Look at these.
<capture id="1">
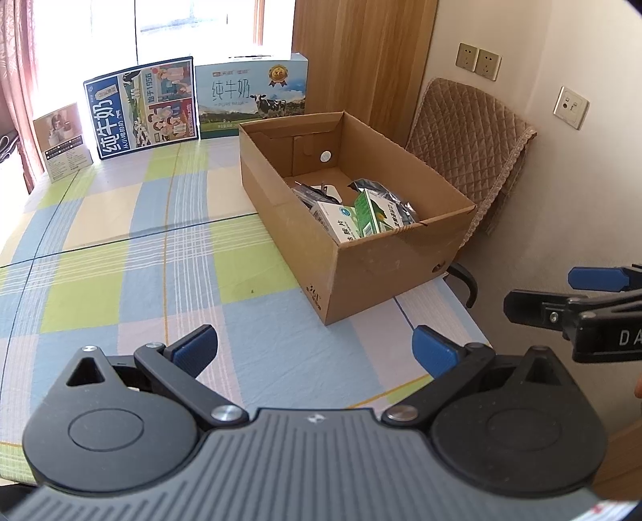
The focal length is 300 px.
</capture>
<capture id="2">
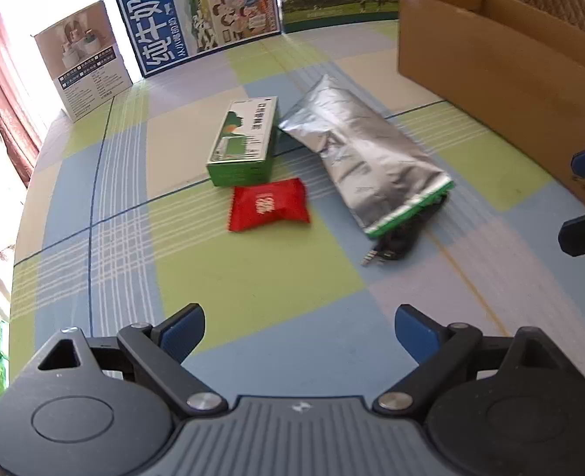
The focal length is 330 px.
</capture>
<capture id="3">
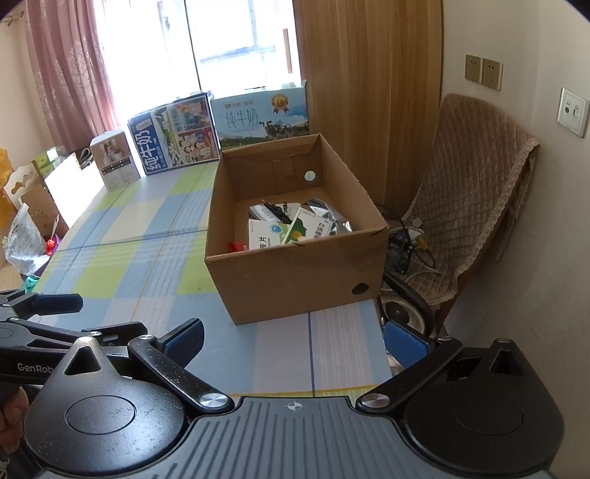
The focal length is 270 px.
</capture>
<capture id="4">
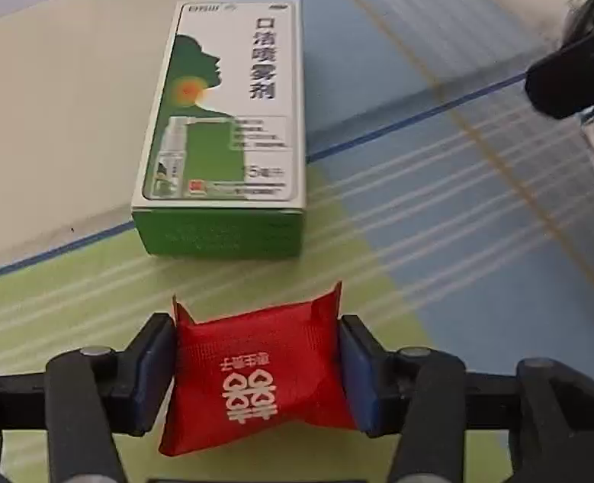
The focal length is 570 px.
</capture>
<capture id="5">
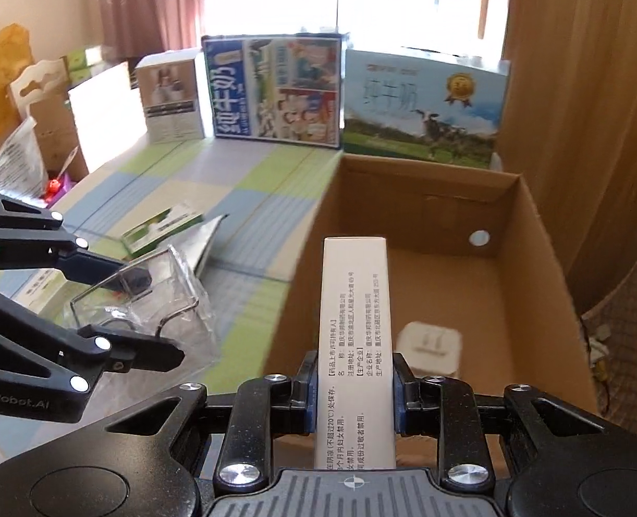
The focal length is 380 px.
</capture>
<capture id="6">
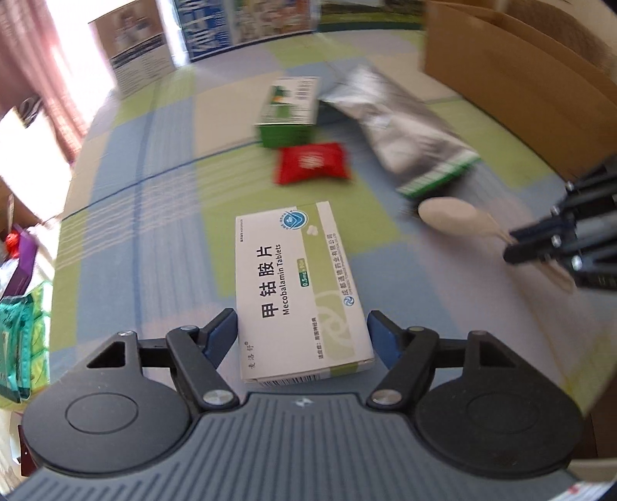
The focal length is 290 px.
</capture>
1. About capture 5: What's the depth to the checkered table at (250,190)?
62.1 cm.
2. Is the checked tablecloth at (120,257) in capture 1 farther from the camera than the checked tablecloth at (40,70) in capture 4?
Yep.
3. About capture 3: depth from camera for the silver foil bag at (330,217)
41.8 cm.
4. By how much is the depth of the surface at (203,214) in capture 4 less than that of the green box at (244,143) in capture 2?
11.9 cm.
